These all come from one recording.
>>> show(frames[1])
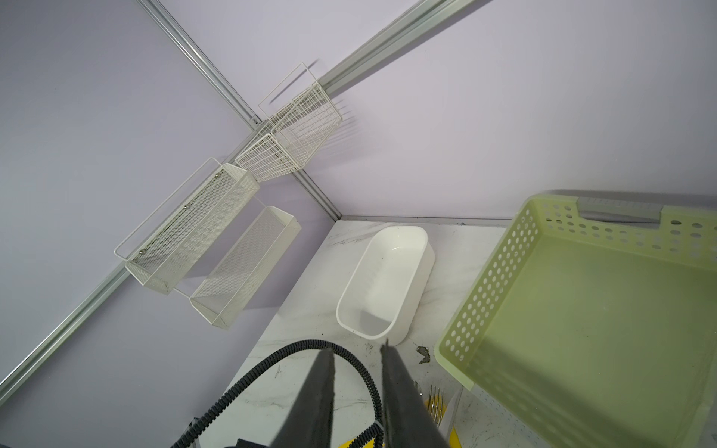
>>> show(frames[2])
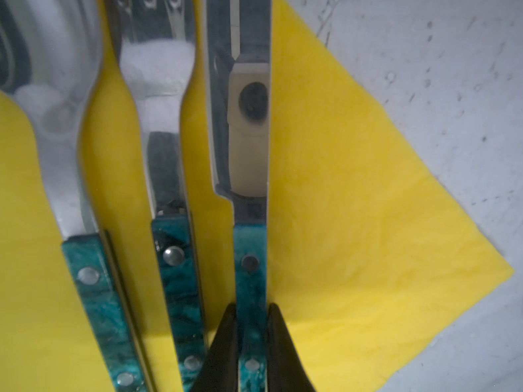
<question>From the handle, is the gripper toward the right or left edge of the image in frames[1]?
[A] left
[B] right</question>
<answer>A</answer>
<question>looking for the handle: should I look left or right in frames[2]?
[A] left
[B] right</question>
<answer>A</answer>
